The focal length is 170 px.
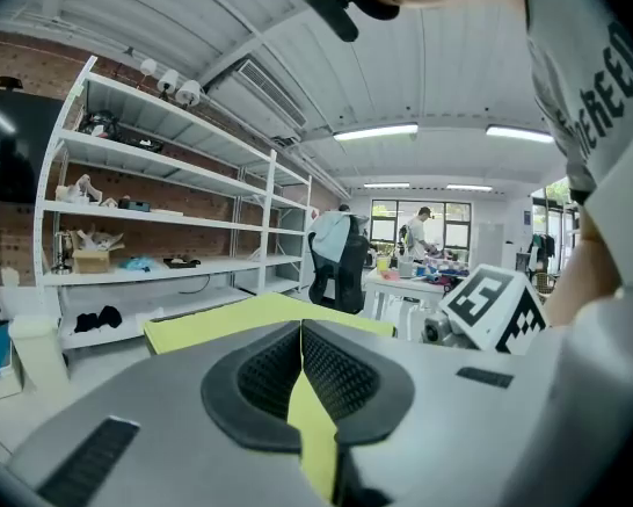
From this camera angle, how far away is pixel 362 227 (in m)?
1.33

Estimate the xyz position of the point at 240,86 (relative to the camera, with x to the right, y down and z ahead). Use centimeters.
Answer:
(-77.6, -178.0, 127.1)

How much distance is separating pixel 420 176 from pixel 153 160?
4868 millimetres

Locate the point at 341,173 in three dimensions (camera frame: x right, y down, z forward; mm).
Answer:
(695, -2129, 4373)

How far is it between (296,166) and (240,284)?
262.4 cm

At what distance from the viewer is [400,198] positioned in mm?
5418

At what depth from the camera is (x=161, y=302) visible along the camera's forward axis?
130.1 cm

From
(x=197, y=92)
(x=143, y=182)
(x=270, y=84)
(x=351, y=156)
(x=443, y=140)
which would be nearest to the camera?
(x=197, y=92)

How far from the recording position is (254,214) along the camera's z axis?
8.243ft

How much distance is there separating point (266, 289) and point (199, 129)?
6.687ft

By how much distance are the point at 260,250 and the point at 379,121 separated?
257.9 centimetres

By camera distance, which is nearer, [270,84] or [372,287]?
[372,287]

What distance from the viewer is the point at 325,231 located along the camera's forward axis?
125.9 centimetres

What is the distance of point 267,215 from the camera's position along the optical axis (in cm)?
193.5

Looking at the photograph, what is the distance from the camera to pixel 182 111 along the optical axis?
842 millimetres

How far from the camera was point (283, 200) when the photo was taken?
86.60 inches

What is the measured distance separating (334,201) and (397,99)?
3897 millimetres

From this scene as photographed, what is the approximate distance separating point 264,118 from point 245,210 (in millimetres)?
1336

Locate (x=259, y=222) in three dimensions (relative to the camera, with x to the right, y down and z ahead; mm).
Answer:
(-908, -493, 2632)

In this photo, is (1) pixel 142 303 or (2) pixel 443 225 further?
(2) pixel 443 225

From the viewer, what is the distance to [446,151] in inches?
105.16

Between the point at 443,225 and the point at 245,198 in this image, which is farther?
the point at 443,225

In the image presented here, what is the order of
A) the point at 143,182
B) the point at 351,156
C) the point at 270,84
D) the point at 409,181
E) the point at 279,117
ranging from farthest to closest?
the point at 409,181
the point at 351,156
the point at 279,117
the point at 270,84
the point at 143,182
